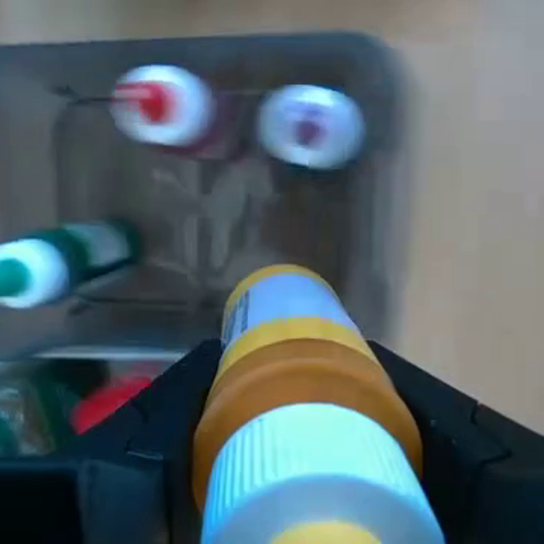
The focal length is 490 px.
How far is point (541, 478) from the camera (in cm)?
4.8
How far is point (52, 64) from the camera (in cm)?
27.4
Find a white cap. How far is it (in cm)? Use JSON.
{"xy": [315, 484], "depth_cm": 5.3}
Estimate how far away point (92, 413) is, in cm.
21.8
